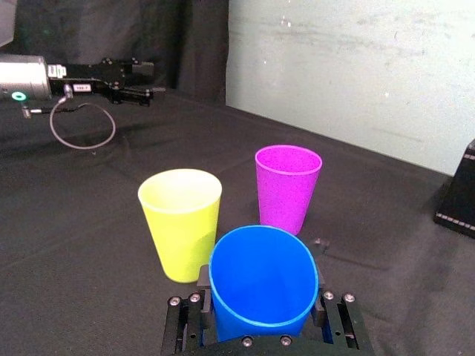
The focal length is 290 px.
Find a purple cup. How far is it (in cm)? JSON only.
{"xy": [277, 178], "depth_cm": 25.8}
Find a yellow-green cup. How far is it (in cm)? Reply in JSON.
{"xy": [179, 199], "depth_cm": 26.0}
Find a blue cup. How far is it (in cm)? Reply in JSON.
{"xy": [263, 270], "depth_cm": 18.4}
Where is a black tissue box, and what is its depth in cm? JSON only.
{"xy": [456, 211], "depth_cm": 31.1}
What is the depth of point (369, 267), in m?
0.271
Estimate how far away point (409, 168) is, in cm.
45.0
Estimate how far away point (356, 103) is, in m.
0.757
